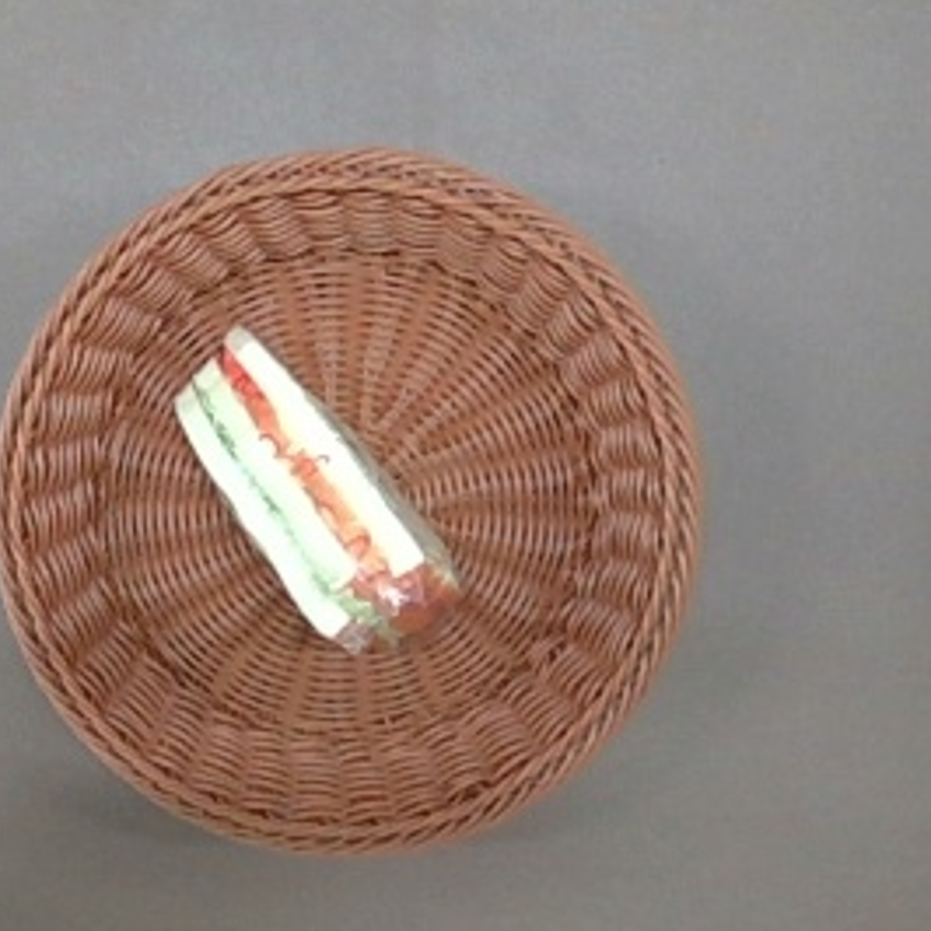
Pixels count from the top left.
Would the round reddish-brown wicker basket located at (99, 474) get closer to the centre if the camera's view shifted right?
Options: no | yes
no
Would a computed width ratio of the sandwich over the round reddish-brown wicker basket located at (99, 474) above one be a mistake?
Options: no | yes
yes
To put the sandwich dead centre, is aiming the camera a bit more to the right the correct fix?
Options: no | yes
no
